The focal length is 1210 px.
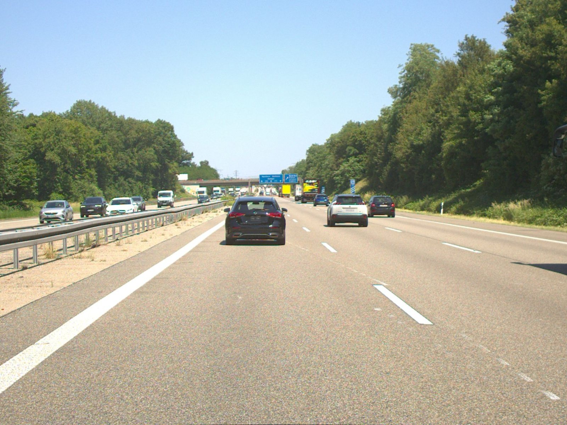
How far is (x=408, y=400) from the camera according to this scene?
8702 mm

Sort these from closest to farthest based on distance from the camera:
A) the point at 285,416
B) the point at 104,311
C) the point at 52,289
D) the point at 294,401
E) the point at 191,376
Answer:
the point at 285,416, the point at 294,401, the point at 191,376, the point at 104,311, the point at 52,289

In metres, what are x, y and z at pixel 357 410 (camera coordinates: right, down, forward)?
(0.51, 1.36, 8.40)

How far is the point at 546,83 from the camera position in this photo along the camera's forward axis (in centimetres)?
7817

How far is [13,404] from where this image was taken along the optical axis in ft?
28.1

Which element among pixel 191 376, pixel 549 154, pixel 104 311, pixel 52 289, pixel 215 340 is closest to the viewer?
pixel 191 376

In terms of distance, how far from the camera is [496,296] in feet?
56.6

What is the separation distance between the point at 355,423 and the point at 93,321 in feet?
21.4

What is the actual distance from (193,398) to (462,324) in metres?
5.65

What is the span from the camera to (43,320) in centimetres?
1394

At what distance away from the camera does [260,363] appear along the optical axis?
10.5 m

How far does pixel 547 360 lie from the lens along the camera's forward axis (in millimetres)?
10878

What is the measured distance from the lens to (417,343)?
12.0 meters

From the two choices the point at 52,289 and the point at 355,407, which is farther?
the point at 52,289

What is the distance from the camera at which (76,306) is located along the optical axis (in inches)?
610

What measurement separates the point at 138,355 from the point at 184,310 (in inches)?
159

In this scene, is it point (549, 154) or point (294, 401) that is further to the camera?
point (549, 154)

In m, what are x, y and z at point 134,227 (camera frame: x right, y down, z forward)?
(-5.18, 0.53, 42.14)

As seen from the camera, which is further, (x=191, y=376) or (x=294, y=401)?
(x=191, y=376)

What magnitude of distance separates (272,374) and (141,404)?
170 centimetres

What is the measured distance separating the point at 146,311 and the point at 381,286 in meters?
5.20

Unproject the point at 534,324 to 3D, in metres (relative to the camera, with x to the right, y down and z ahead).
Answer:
(2.84, 1.26, 13.73)

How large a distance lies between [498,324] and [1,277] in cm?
997
